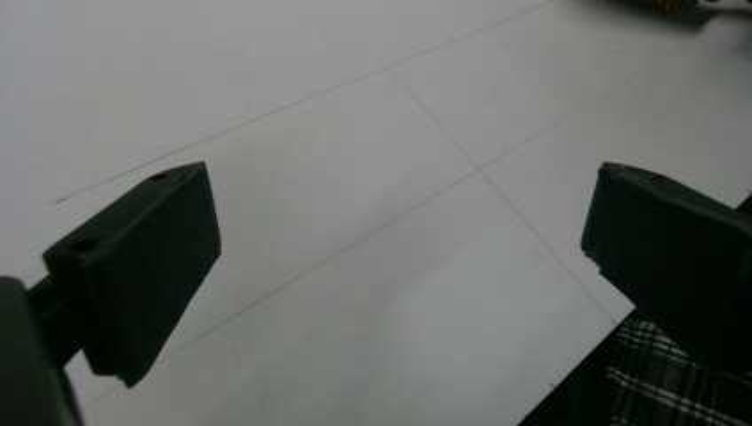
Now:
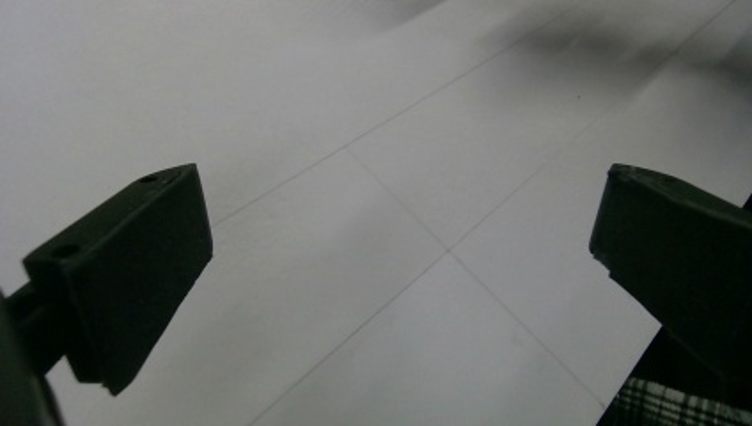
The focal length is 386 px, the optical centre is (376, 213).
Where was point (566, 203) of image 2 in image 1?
[597, 144]
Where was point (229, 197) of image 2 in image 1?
[276, 96]
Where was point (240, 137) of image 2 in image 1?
[290, 46]
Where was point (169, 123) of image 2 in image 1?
[224, 25]
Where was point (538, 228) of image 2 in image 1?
[567, 162]
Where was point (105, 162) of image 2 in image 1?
[163, 51]
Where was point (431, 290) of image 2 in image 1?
[460, 200]
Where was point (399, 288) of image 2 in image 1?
[430, 195]
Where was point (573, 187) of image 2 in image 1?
[605, 131]
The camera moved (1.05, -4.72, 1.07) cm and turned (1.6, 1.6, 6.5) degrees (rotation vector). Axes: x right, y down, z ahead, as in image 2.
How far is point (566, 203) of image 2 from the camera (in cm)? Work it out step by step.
Match in image 1: (597, 144)
Lens distortion: small
Without the rotation = (597, 144) rotated by (-1.6, -1.6, -6.5) degrees = (573, 133)
Parallax in y = 133 - 203 = -70 px
Pixels from centre = 133 - 213 = -80 px
Depth = (focal length × move down - pixels from centre × move ahead) / parallax = (386 × (-4.72) - (-80) × 1.07) / (-70) = (-1821.92 - (-85.6)) / (-70) = -1736.32 / (-70) = 24.8 cm
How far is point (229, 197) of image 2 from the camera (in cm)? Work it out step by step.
Match in image 1: (276, 96)
Lens distortion: small
Without the rotation = (276, 96) rotated by (-1.6, -1.6, -6.5) degrees = (253, 119)
Parallax in y = 119 - 197 = -78 px
Pixels from centre = 119 - 213 = -94 px
Depth = (focal length × move down - pixels from centre × move ahead) / parallax = (386 × (-4.72) - (-94) × 1.07) / (-78) = (-1821.92 - (-100.58)) / (-78) = -1721.34 / (-78) = 22.1 cm
